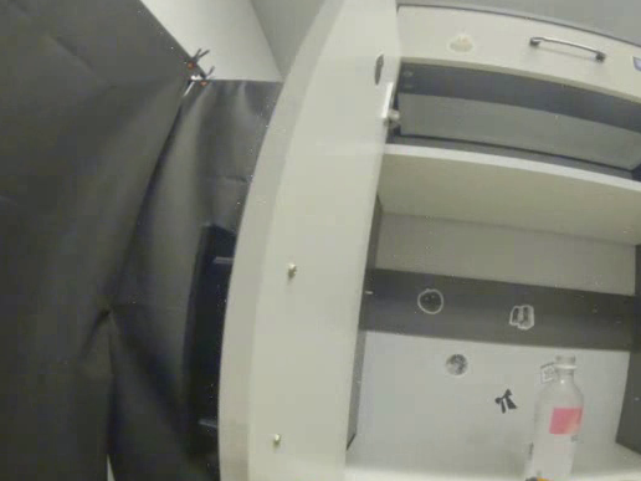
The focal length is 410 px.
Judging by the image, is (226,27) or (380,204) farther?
(226,27)

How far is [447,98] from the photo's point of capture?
1.984 feet

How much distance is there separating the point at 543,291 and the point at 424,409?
323 millimetres

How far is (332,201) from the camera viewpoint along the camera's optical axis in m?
0.27

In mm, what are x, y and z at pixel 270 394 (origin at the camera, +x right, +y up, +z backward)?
(-27, -81, -175)

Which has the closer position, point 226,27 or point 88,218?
point 88,218

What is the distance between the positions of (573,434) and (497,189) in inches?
15.25

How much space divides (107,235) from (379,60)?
74.8cm

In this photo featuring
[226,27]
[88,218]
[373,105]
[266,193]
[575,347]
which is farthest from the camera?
[226,27]

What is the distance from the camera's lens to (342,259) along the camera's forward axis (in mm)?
309

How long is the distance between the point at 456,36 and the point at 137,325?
0.94 metres

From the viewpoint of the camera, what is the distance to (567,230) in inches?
23.72

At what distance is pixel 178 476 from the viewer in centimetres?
78.8

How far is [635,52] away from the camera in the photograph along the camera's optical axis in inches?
17.20

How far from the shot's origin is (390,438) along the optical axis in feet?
2.03

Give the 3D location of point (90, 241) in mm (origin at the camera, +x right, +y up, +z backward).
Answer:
(-528, 17, -795)

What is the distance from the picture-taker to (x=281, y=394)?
19.0 centimetres

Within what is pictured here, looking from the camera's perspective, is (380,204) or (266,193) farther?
(380,204)

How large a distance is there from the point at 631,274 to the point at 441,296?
387 mm

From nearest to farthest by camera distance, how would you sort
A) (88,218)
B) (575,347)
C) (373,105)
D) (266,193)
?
1. (266,193)
2. (373,105)
3. (575,347)
4. (88,218)

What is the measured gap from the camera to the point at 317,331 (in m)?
0.25

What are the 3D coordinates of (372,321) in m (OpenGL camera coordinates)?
(0.087, -0.157, -0.666)

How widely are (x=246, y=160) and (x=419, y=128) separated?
603 millimetres
